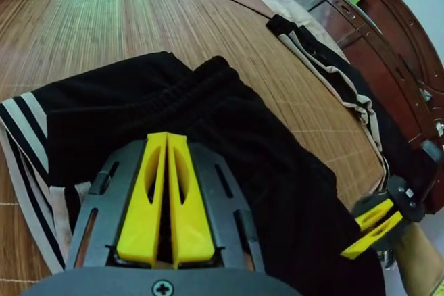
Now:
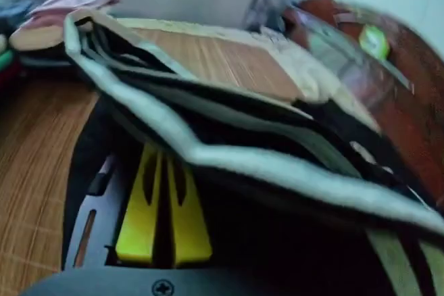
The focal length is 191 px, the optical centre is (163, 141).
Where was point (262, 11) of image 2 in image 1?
out of view
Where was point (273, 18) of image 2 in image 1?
out of view
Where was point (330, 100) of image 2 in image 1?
[303, 27]
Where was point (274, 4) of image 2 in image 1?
out of view
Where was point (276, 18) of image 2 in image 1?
out of view
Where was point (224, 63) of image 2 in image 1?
out of view
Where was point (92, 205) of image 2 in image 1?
on the gripper
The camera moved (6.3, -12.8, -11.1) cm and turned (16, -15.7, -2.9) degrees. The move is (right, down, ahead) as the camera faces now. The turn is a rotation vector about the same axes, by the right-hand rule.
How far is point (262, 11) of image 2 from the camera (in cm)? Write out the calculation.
In image 1: out of view, so can't triangulate
Depth by eye ≈ 146.1 cm
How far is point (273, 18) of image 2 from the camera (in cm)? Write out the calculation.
In image 1: out of view, so can't triangulate
Depth by eye ≈ 150.5 cm
